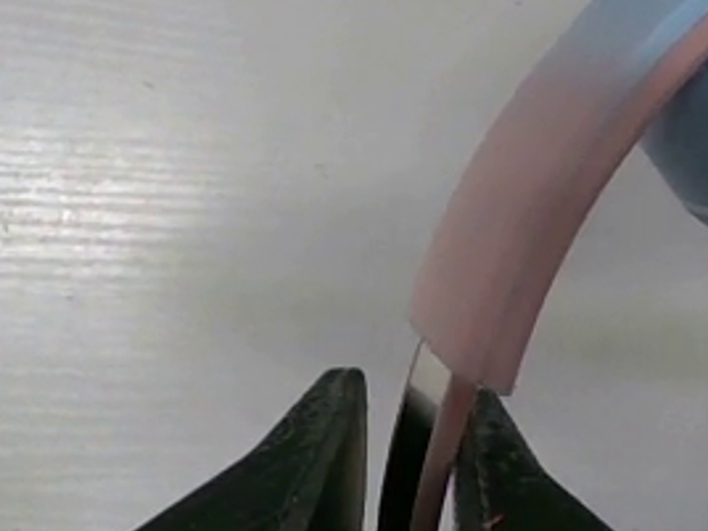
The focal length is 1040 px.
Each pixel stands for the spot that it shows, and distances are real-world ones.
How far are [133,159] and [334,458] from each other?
22.1 cm

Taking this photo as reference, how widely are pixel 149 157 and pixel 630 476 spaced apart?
0.184 metres

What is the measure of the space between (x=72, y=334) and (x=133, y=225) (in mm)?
36

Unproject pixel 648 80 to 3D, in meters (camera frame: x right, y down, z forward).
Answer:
(0.029, -0.018, 0.100)

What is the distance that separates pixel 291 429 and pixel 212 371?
0.201m

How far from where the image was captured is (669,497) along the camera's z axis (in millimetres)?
338

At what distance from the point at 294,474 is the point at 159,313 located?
0.219m

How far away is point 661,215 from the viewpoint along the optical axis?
33.6cm

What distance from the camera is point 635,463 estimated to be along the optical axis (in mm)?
337

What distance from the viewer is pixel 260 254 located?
0.320 m

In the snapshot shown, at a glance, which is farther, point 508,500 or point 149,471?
point 149,471

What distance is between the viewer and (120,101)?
314mm

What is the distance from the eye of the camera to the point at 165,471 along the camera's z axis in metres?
0.317

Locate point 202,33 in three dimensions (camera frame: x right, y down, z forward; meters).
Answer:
(-0.045, -0.069, 0.317)

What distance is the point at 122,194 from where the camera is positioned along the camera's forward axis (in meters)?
0.315

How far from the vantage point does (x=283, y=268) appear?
321mm

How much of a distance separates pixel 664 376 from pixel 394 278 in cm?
9.7

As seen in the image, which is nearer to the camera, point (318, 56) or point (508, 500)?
point (508, 500)

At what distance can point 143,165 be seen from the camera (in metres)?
0.315

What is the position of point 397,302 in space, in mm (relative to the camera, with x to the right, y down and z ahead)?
(14, 12, 325)
